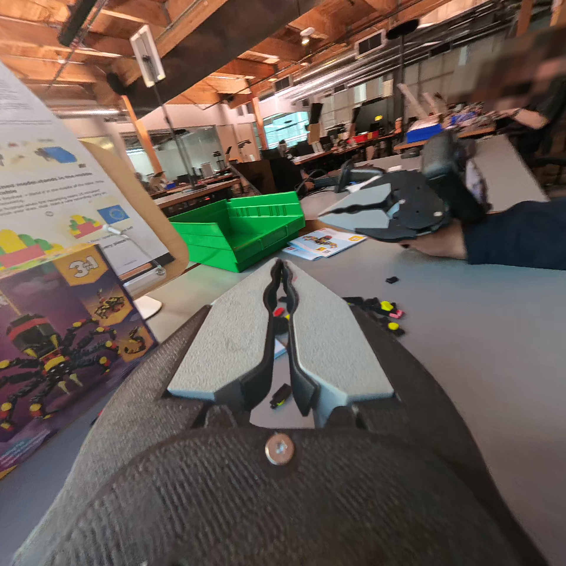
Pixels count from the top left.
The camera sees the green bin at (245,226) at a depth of 68 cm.
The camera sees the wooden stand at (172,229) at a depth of 39 cm.
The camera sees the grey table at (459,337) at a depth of 21 cm.
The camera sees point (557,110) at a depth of 190 cm.
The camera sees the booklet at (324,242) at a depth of 48 cm.
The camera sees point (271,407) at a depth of 19 cm.
